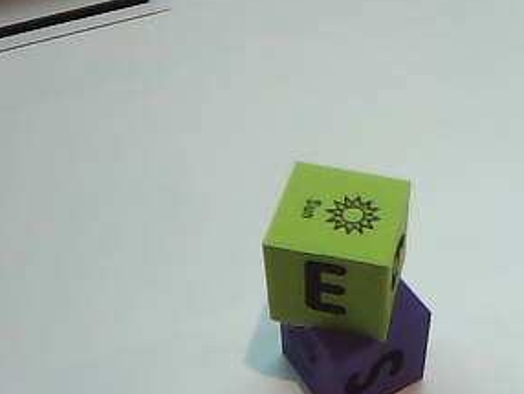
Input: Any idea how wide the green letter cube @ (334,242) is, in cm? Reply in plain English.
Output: The green letter cube @ (334,242) is roughly 5.4 cm across.
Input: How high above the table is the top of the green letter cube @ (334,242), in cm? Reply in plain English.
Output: Measured up from the table, the highest point of the green letter cube @ (334,242) is at 10.1 cm.
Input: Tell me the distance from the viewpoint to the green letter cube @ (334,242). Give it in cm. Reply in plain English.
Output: Measured from the camera, the green letter cube @ (334,242) is 32.5 cm away.
